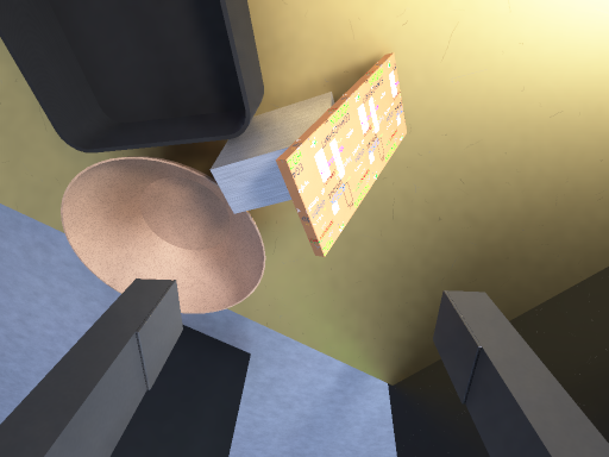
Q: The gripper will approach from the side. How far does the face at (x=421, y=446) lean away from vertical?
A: about 0 deg
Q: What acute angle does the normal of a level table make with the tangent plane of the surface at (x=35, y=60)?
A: about 0 deg
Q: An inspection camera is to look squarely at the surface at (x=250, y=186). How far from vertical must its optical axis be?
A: about 0 deg
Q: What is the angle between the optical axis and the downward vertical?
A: about 38 deg
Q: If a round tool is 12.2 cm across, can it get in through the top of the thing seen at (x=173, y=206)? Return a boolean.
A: true
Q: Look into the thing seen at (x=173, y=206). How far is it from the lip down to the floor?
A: about 6.4 cm
